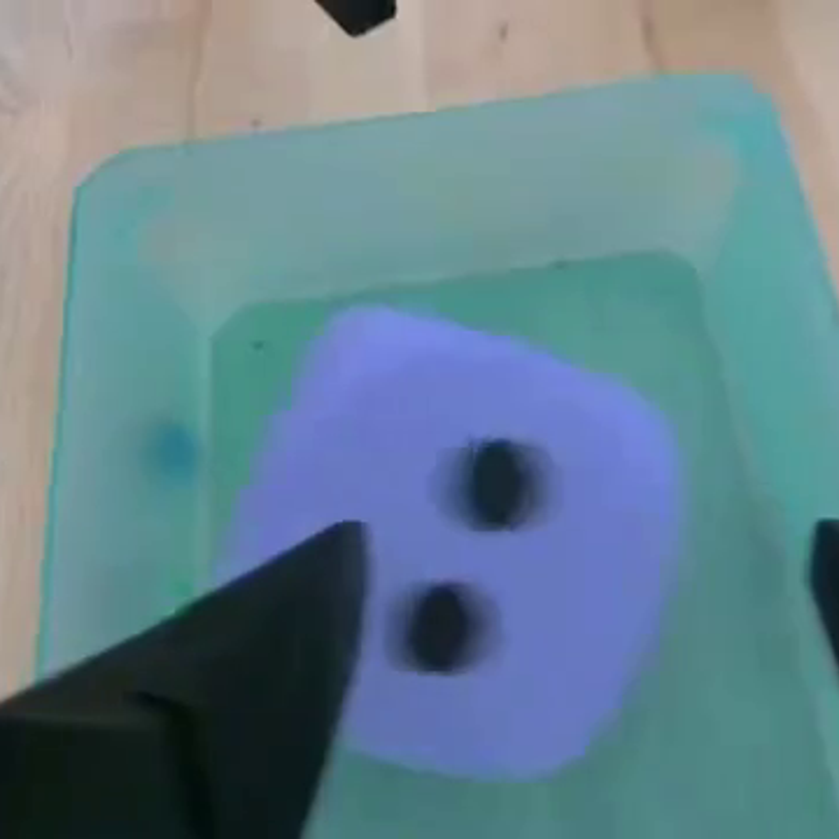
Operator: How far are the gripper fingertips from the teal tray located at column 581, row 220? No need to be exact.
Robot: Approximately 0.17 meters
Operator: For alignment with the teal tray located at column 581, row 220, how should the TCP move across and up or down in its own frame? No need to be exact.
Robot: Right: 0.01 meters; up: 0.03 meters
